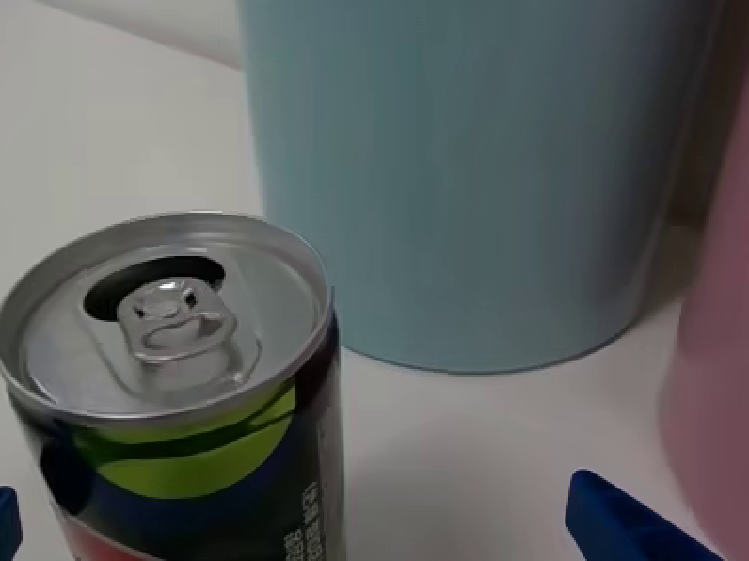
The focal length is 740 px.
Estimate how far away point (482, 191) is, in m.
0.208
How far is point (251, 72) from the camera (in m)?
0.245
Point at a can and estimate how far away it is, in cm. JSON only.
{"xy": [183, 512], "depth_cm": 10.4}
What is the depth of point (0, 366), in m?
0.103
